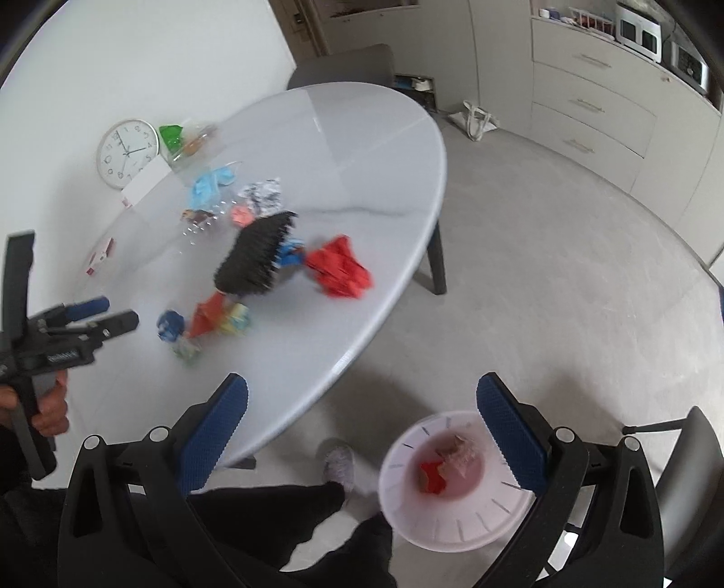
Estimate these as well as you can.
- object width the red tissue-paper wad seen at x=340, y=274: 0.04 m
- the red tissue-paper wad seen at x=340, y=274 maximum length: 0.06 m
